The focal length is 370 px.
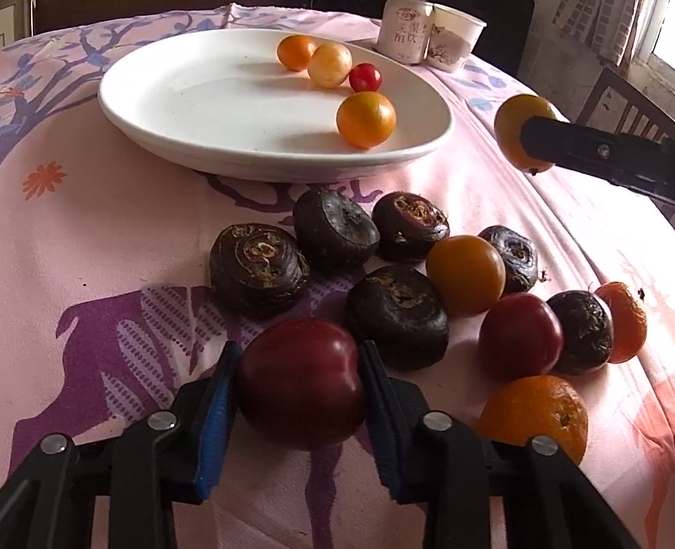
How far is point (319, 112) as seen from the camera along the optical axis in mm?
258

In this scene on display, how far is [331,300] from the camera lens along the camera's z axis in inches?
6.34

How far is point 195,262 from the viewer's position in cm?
15.6

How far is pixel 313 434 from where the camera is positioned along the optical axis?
95 mm

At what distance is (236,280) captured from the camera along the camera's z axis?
134mm

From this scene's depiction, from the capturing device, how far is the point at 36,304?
0.12 meters

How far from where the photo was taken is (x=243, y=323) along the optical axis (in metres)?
0.14

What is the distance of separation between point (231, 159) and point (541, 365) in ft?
0.52

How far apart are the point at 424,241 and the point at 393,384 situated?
92mm

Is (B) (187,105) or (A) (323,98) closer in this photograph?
(B) (187,105)

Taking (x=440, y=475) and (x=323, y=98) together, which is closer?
(x=440, y=475)

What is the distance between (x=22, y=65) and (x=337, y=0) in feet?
3.15

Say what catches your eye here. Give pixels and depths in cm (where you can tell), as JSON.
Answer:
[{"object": "plum", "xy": [300, 383], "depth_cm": 9.5}, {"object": "plate", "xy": [184, 132]}]

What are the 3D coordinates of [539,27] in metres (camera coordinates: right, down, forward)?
(0.917, -1.045, 1.145)

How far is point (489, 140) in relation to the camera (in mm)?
306

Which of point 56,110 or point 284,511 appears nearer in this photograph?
point 284,511

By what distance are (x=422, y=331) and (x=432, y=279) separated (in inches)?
1.14

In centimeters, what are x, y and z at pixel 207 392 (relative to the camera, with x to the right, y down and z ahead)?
(-3.4, 3.2, 9.0)
